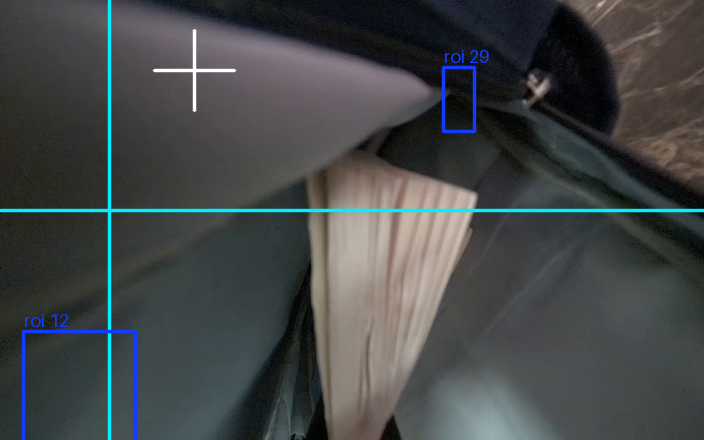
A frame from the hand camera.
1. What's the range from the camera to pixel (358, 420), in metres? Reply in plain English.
I'd estimate 0.065 m.
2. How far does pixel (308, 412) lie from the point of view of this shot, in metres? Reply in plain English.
Close to 0.139 m.
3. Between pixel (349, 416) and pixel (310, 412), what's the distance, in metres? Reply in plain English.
That's roughly 0.090 m.
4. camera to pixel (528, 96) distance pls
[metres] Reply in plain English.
Around 0.073 m.
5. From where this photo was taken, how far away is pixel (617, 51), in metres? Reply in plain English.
0.144 m, roughly.
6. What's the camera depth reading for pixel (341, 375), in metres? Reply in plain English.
0.071 m or so.
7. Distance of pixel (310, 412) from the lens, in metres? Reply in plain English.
0.137 m or so.
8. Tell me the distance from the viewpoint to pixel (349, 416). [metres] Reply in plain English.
Estimated at 0.067 m.
